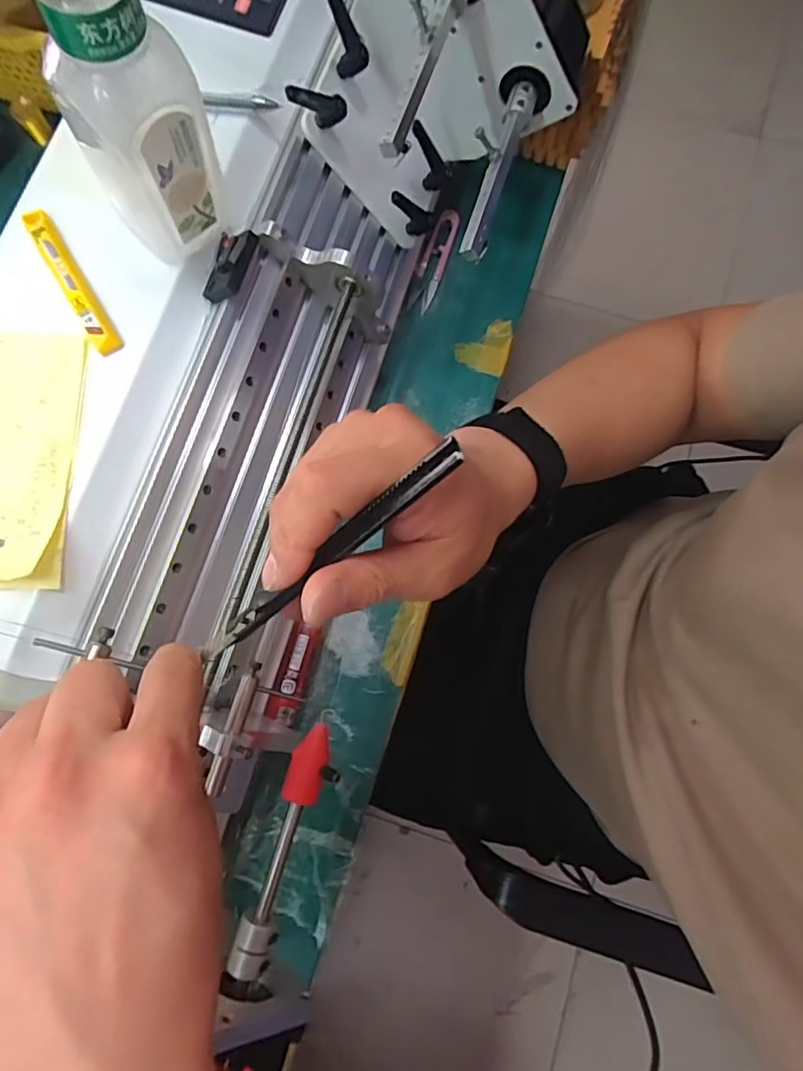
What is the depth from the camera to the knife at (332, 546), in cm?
21.9
